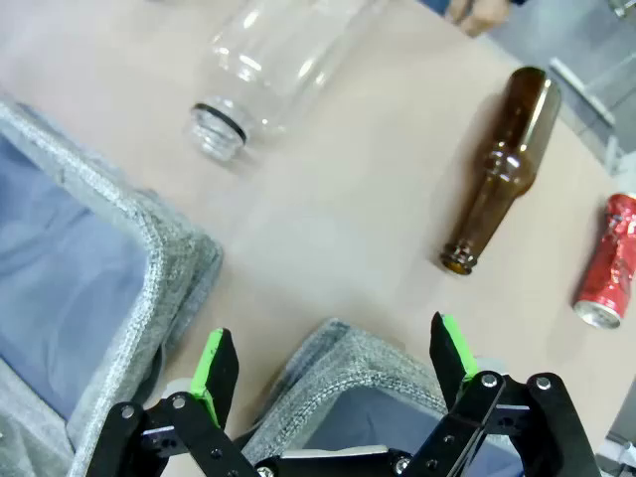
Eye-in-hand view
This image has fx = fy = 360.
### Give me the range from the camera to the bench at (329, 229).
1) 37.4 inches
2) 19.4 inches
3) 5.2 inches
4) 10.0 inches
4

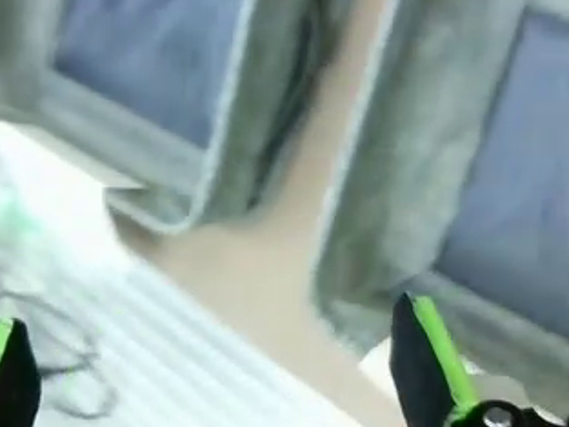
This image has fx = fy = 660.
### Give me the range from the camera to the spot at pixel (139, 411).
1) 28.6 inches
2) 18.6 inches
1

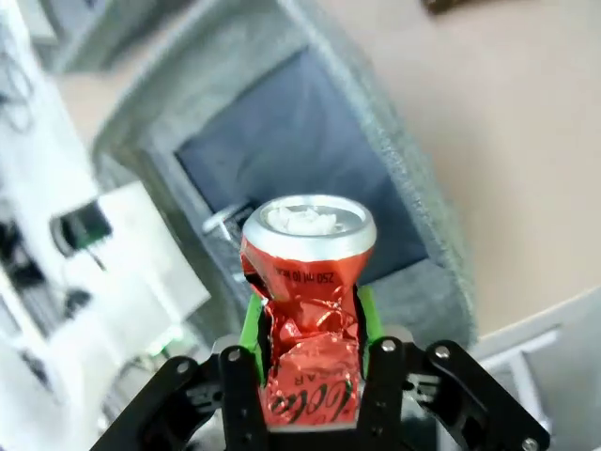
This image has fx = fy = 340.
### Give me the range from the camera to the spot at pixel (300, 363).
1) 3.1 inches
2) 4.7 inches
2

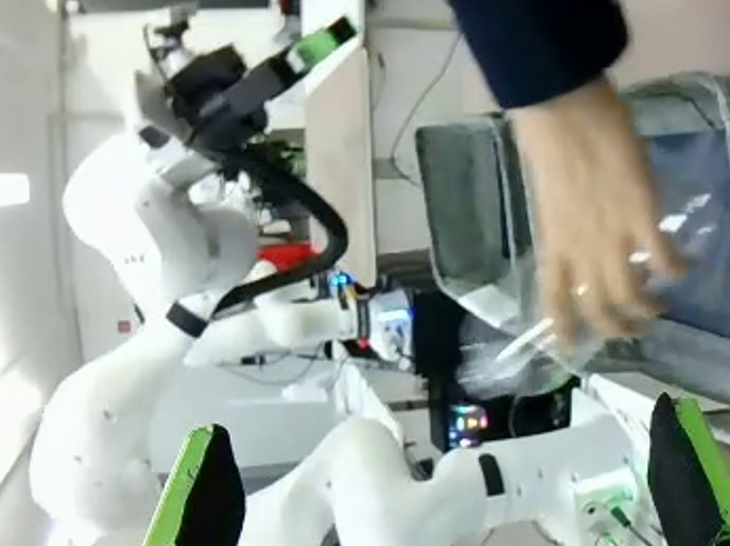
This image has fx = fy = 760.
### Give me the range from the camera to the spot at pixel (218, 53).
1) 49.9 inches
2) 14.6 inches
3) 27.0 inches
3

